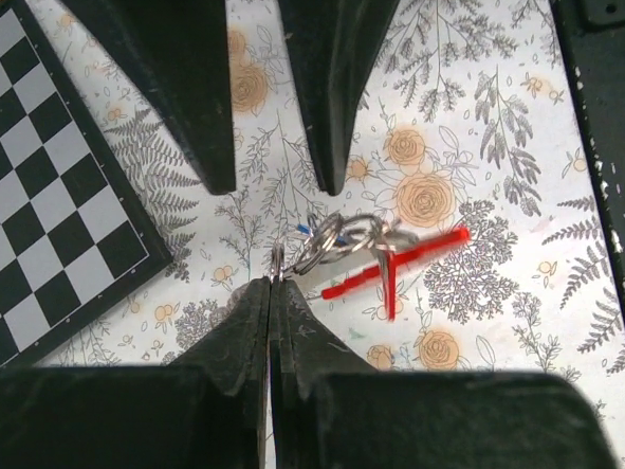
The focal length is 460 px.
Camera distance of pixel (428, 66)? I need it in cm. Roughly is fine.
34 centimeters
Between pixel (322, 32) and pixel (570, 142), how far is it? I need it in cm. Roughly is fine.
28 centimeters
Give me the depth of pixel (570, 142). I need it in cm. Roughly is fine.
32 centimeters
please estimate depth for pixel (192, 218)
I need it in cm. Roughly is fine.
37 centimeters
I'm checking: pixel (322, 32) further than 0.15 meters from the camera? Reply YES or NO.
NO
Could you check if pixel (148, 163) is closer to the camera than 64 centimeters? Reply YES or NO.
YES
